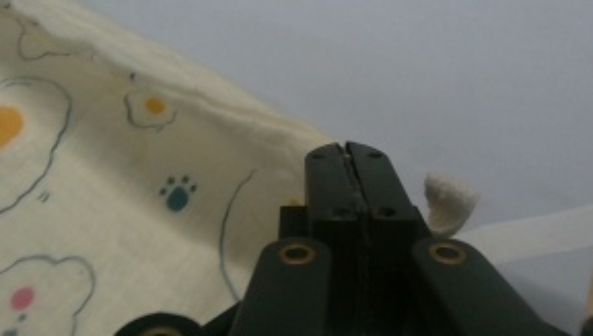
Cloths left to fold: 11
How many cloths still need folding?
11 cloths
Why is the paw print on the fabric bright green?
It's dark blue, not green.
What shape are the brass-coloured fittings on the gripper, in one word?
Round
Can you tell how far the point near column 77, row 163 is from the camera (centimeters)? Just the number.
20.0
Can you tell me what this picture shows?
A black gripper with its jaws together is in front of a cream fabric printed with doodles, on a plain pale surface.
